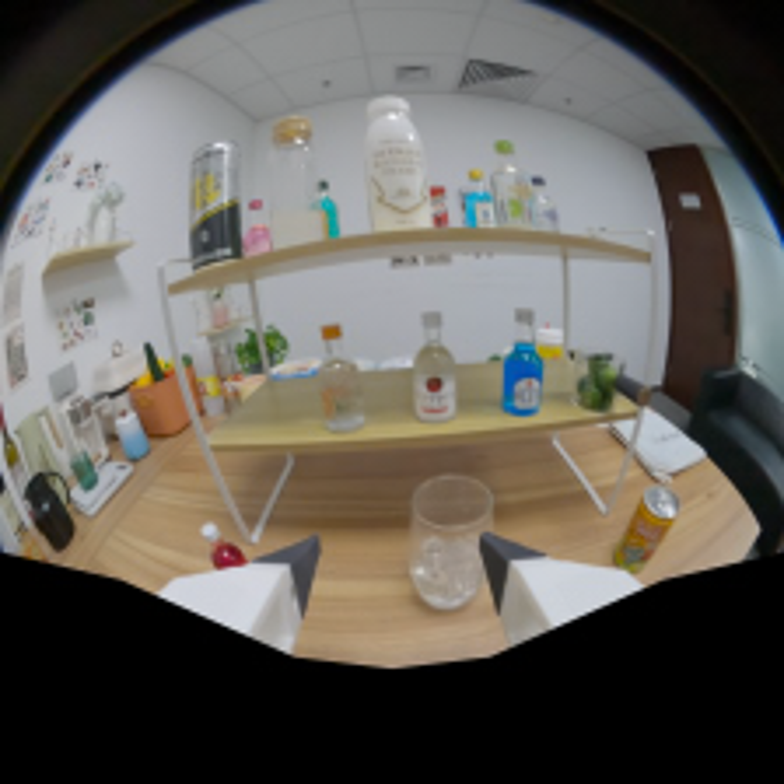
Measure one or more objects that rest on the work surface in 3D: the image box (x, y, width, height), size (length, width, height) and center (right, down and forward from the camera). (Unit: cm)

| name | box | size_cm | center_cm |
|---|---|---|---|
| clear drinking glass | [410, 476, 84, 133] | [6.5, 6.2, 13.5] | [5.1, 14.5, 23.7] |

